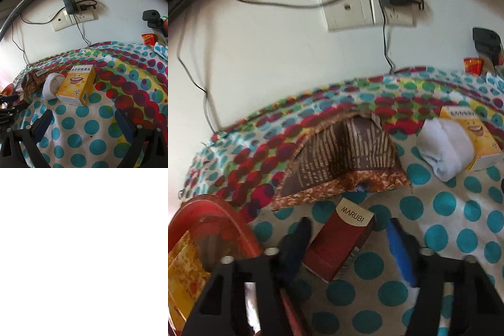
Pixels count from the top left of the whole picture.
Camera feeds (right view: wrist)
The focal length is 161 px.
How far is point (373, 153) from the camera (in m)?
0.117
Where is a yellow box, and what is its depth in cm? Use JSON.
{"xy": [480, 143], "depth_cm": 12.8}
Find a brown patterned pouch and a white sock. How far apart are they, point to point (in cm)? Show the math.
Brown patterned pouch: pixel (341, 159), depth ≈ 12.0 cm
White sock: pixel (443, 151), depth ≈ 12.6 cm
Offset across the image ≈ 9.2 cm
Depth offset = 12.6 − 12.0 = 0.6 cm
Distance = √(offset across the image² + depth offset²) = √(9.2² + 0.6²) = 9.2 cm
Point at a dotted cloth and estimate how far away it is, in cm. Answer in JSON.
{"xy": [443, 231], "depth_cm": 12.0}
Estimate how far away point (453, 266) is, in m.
0.060
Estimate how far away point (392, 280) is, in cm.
10.7
